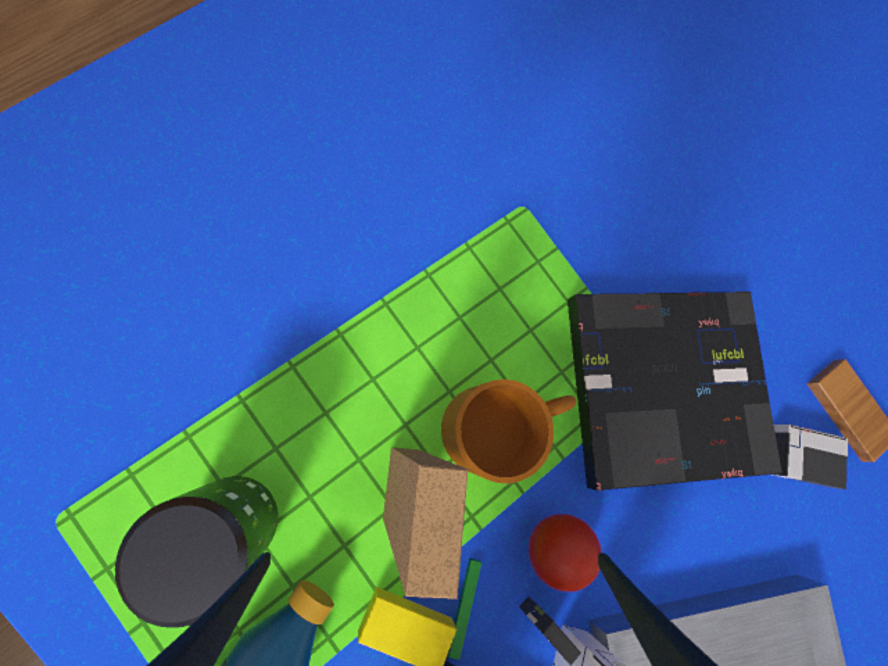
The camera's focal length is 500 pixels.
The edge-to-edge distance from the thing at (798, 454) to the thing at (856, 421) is 1.5 centimeters.
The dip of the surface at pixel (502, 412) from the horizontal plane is 0 degrees.
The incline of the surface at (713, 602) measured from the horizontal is 89 degrees.
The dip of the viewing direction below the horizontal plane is 76 degrees.
